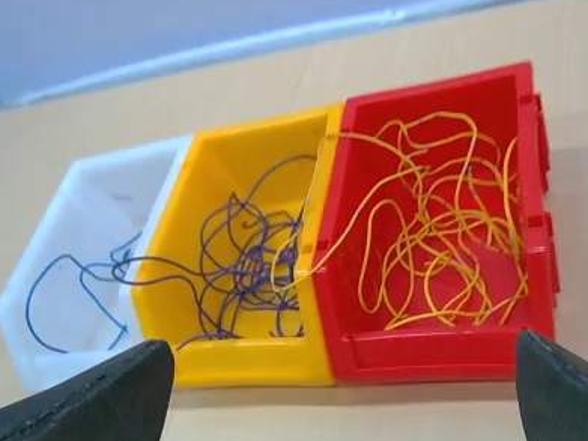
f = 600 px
> Range to the red bin @ (436, 355)?
298 millimetres
> How far away does the spot at pixel (376, 121) sit from the point where this was shot?
387 millimetres
> Taking depth into account, what's the distance between the spot at pixel (548, 262) and the spot at pixel (15, 333)?
352 millimetres
> Need the farther of the spot at pixel (515, 152) and the spot at pixel (15, 333) from the camera.
the spot at pixel (15, 333)
